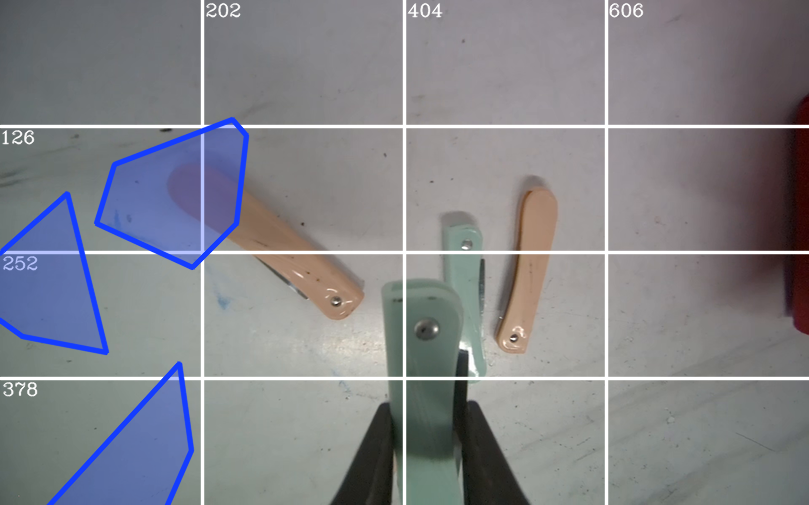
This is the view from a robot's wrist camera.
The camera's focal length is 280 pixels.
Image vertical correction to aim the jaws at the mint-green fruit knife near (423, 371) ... Up
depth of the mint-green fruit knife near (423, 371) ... 7.6 cm
